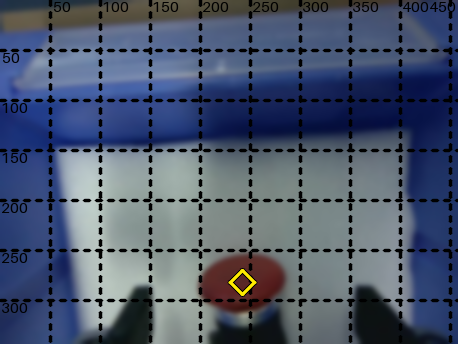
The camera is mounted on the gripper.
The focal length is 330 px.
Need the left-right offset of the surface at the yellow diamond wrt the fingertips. 0.7 centimetres left
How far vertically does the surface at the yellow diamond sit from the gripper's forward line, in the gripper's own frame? 0.4 centimetres up
